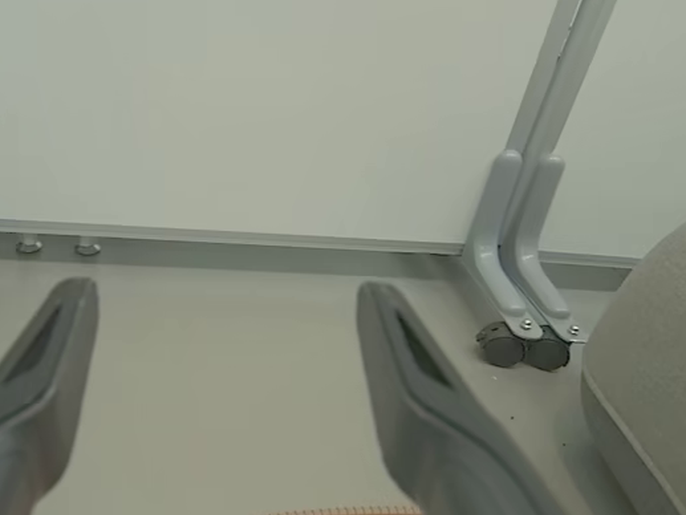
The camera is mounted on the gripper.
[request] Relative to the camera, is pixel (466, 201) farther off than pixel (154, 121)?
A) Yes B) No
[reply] A
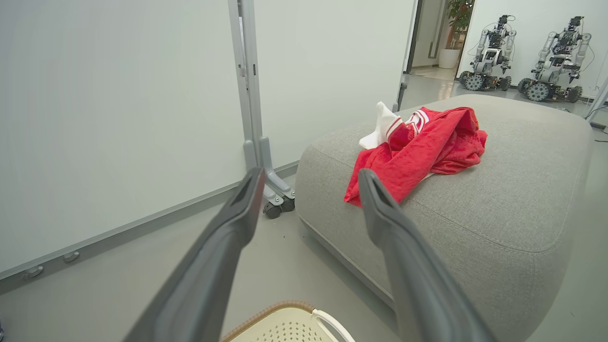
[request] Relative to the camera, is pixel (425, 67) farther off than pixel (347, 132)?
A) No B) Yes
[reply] B
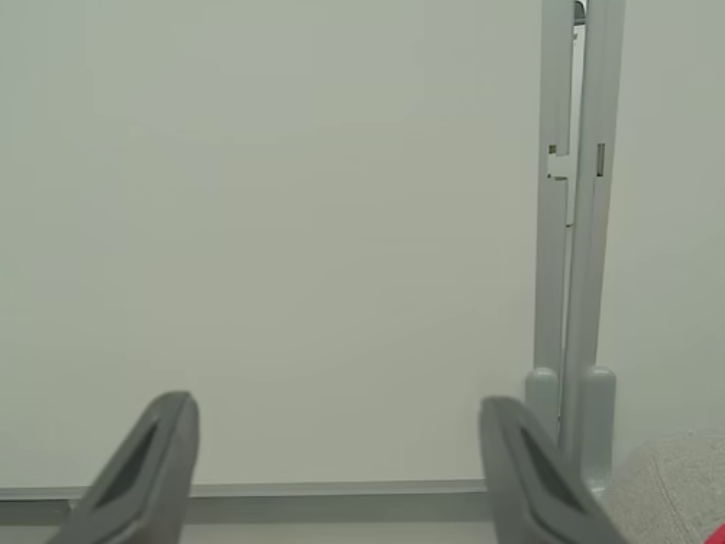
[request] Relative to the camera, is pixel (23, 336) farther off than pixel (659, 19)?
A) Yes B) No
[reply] A
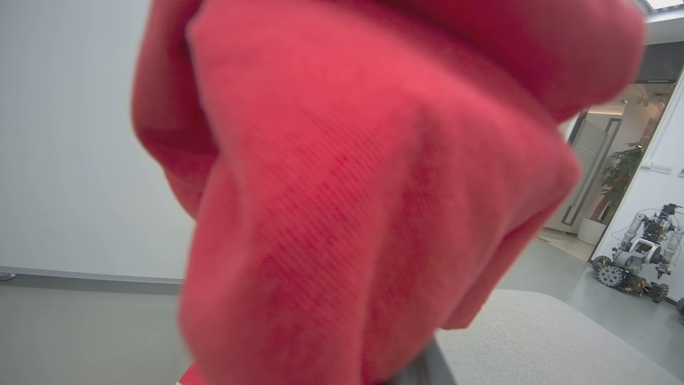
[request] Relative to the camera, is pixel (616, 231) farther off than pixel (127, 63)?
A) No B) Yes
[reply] B
